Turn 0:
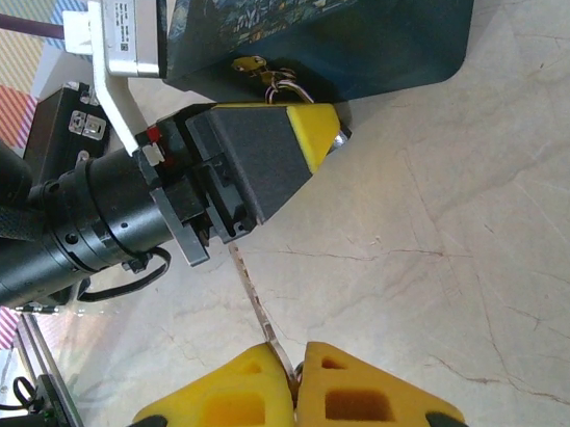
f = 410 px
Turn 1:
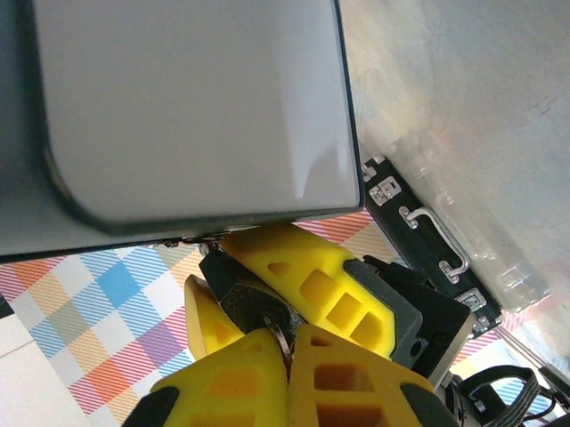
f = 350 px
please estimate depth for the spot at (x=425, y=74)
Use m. 0.226
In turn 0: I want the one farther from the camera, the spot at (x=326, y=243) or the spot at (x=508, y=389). spot at (x=326, y=243)
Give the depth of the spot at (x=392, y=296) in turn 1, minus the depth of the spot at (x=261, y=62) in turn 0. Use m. -0.089
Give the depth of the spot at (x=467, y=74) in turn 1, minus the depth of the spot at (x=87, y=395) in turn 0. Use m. -0.255
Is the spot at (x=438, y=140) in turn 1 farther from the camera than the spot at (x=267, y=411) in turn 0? yes
